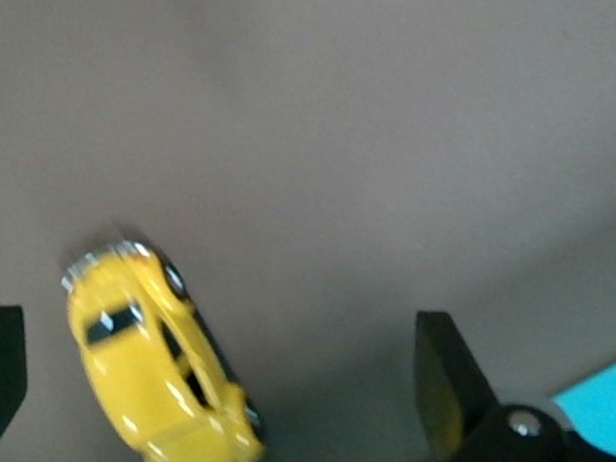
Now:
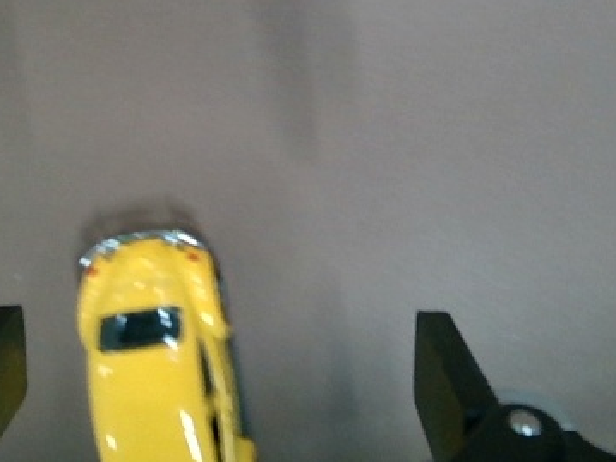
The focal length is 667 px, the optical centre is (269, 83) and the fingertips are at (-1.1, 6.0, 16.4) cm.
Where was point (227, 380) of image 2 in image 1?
[196, 343]
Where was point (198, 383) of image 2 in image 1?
[166, 351]
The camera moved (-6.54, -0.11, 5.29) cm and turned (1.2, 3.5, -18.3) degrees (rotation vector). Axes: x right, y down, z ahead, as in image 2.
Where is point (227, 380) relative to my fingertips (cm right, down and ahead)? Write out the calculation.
Same point in image 1: (196, 343)
Lens distortion: small
Without the rotation = (196, 343) rotated by (-1.2, -3.5, 18.3) degrees = (72, 319)
Disparity in x = 72 - 227 = -155 px
Pixels from centre = 72 - 269 = -197 px
Depth = (focal length · move right - pixels from centre · move ahead) / disparity = (667 · (-6.54) - (-197) · 5.29) / (-155) = (-4362.18 - (-1042.13)) / (-155) = -3320.05 / (-155) = 21.4 cm
Right of the camera = (x - centre x) · depth / focal length = (227 - 269) · 21.4 / 667 = -1.3 cm
Down from the camera = (y - centre y) · depth / focal length = (380 - 83) · 21.4 / 667 = 9.5 cm
From the fingertips = (right, down, depth) - fingertips = (-1.3, 9.5, 21.4) - (-1.1, 6.0, 16.4) = (-0.2, 3.5, 5.0) cm
Between the fingers? no
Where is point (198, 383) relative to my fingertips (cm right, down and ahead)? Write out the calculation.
Same point in image 1: (166, 351)
Lens distortion: small
Without the rotation = (166, 351) rotated by (-1.2, -3.5, 18.3) degrees = (40, 318)
Disparity in x = 40 - 198 = -158 px
Pixels from centre = 40 - 269 = -229 px
Depth = (focal length · move right - pixels from centre · move ahead) / disparity = (667 · (-6.54) - (-229) · 5.29) / (-158) = (-4362.18 - (-1211.41)) / (-158) = -3150.77 / (-158) = 19.9 cm
Right of the camera = (x - centre x) · depth / focal length = (198 - 269) · 19.9 / 667 = -2.1 cm
Down from the camera = (y - centre y) · depth / focal length = (383 - 83) · 19.9 / 667 = 9.0 cm
From the fingertips = (right, down, depth) - fingertips = (-2.1, 9.0, 19.9) - (-1.1, 6.0, 16.4) = (-1.0, 3.0, 3.5) cm
Between the fingers? no
